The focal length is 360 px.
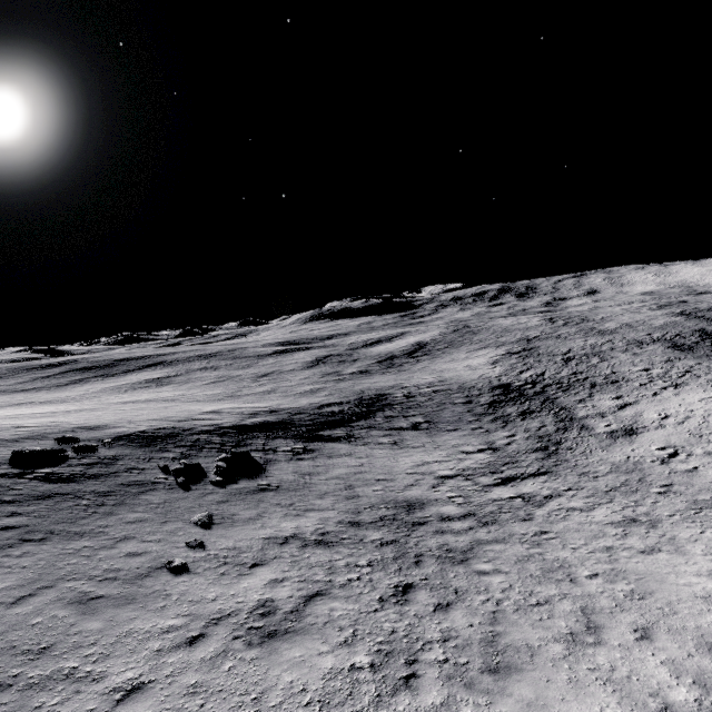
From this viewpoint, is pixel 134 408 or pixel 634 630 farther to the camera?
pixel 134 408

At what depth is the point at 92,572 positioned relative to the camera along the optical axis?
29.2ft

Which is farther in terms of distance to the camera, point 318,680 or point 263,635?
point 263,635

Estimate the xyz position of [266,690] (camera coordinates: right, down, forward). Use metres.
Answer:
(-1.50, 5.59, 5.95)

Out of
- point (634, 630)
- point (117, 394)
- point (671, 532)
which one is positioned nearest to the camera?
point (634, 630)

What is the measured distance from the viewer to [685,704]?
596 cm

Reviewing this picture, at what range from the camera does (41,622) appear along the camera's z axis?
7.13m

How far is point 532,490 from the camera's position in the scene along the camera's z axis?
54.6 feet

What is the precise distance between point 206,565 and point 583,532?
12492mm

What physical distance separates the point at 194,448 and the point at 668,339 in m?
57.2

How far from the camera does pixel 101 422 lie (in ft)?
79.6

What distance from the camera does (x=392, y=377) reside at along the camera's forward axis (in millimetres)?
46656

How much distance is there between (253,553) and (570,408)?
90.2 feet

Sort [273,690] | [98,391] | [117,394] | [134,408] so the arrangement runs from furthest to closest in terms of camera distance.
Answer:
[98,391] → [117,394] → [134,408] → [273,690]

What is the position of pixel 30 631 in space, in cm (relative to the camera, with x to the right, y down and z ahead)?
(-628, 532, 688)

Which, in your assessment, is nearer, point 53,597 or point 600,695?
point 600,695

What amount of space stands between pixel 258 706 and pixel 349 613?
2.80 metres

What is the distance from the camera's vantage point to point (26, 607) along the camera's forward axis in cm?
748

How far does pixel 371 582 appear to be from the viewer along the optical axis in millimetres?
9312

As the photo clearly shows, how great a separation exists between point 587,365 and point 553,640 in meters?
40.2

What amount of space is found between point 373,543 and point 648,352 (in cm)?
4668

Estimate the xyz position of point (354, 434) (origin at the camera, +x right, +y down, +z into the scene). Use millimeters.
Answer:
(-121, 5670, 25734)

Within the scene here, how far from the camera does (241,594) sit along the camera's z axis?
8523 mm
